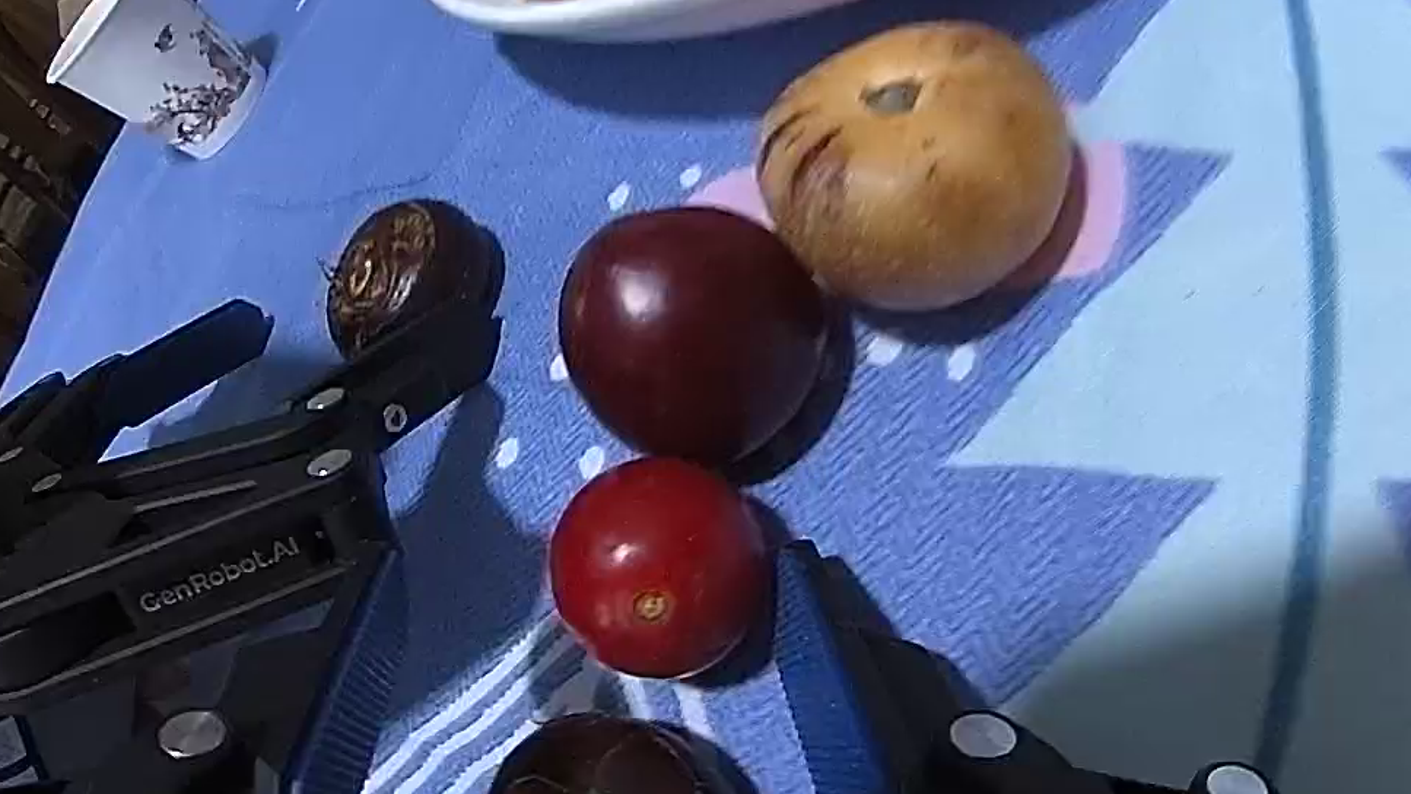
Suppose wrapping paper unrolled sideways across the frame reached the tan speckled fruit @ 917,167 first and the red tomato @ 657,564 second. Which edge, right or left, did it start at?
Right
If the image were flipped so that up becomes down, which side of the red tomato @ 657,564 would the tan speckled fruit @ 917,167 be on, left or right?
Right
